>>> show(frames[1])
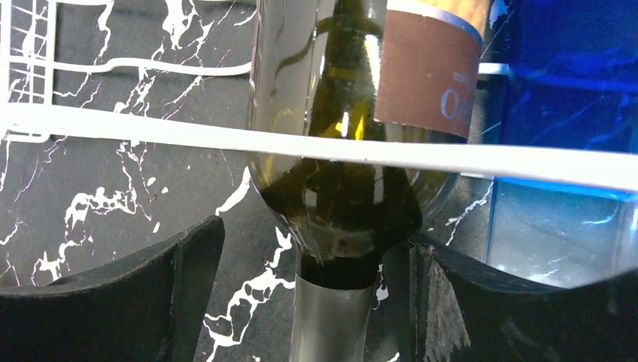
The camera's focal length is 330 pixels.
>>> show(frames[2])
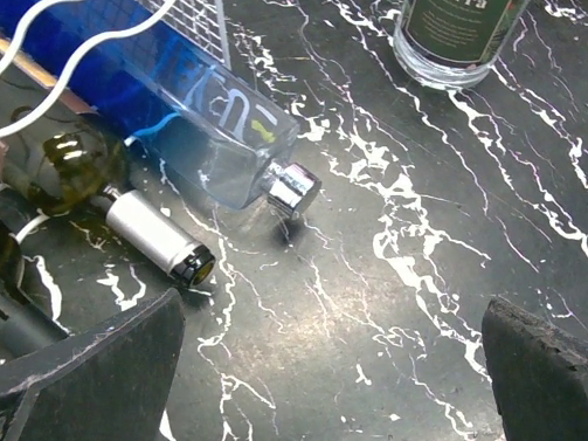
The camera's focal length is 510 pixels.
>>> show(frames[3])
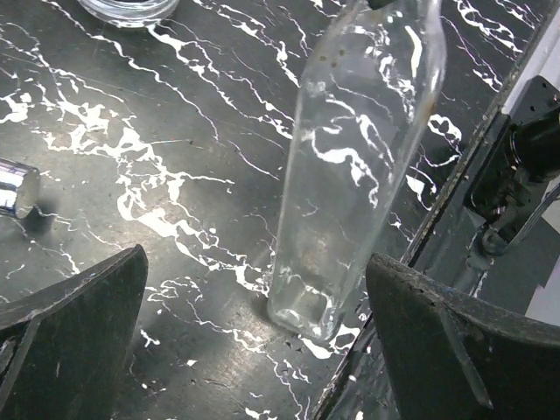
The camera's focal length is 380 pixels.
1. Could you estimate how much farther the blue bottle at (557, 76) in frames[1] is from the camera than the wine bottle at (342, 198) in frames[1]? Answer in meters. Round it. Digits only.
0.04
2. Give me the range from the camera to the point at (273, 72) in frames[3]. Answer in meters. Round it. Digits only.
0.35
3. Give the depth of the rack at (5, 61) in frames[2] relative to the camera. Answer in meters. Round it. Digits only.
0.31
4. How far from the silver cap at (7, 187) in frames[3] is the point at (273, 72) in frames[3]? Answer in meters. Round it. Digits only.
0.23
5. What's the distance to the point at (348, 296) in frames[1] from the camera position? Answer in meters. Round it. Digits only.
0.11
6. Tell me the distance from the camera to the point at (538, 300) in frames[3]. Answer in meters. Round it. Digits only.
0.37
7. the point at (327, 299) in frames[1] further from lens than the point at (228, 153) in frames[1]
No
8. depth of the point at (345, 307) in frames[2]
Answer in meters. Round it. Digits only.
0.36
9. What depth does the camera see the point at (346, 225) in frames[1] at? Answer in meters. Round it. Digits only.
0.09
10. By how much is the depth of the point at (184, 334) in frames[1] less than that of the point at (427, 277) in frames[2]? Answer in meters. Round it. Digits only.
0.26
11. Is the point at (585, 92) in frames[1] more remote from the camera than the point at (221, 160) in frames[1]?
No
